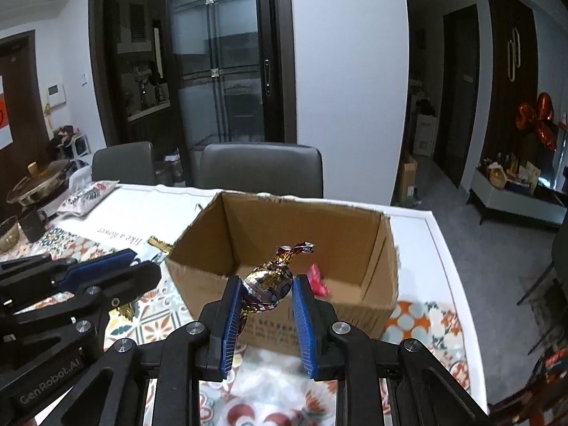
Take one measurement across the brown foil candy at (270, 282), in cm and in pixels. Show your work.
Physical size ≈ 2.1 cm
Endpoints: (255, 267), (285, 296)
Size in the image = √((285 − 255)² + (296 − 267)²) = 42 px
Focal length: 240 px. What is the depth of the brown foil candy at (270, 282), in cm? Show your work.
Distance = focal length × physical size / size in the image = 240 × 2.1 / 42 = 12.0 cm
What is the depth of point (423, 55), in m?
2.451
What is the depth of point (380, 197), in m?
1.358
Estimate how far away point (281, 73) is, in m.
1.125
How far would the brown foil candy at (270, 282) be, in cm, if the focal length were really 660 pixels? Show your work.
Distance = focal length × physical size / size in the image = 660 × 2.1 / 42 = 33.0 cm
